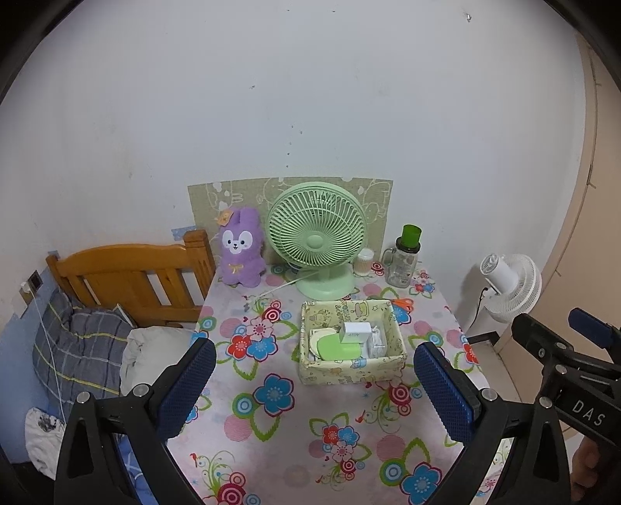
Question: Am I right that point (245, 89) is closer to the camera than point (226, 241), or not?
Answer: Yes.

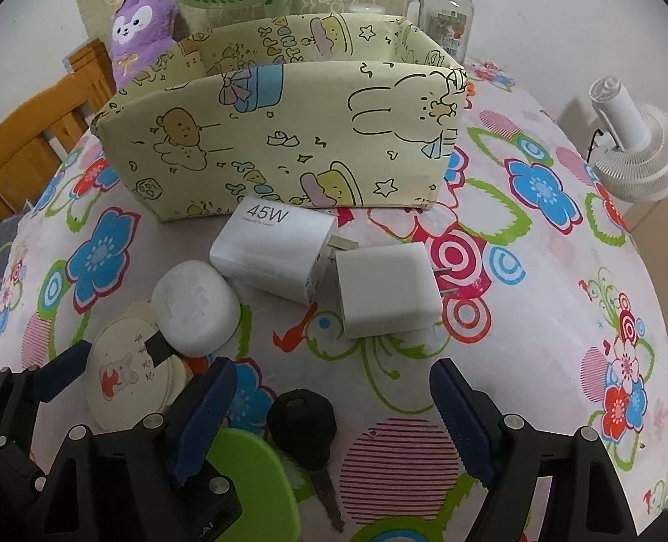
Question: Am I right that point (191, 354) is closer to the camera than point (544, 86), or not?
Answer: Yes.

